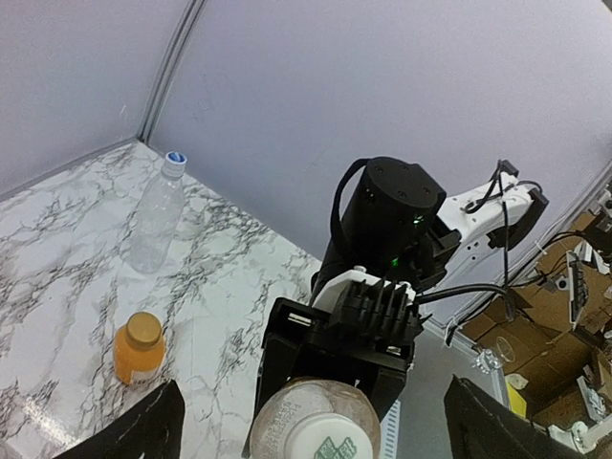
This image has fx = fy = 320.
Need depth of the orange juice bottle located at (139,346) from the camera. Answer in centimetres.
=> Roughly 29.7 centimetres
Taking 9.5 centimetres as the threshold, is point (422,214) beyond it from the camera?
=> Yes
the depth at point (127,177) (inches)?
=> Roughly 24.6 inches
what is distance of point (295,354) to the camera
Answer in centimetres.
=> Roughly 18.9 centimetres
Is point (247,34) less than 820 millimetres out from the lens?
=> Yes
